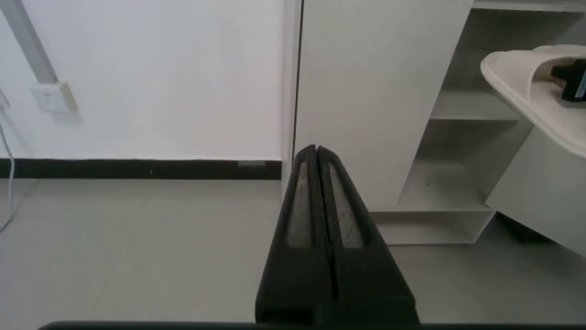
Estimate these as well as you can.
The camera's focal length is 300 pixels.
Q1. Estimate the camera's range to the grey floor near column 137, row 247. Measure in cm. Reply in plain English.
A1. The camera is 68.4 cm from the grey floor near column 137, row 247.

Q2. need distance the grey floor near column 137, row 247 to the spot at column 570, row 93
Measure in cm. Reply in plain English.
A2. About 79.9 cm.

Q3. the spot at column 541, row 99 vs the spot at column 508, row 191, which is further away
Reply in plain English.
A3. The spot at column 508, row 191 is more distant.

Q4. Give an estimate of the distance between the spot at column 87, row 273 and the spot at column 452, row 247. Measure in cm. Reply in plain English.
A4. Estimated: 87.2 cm.

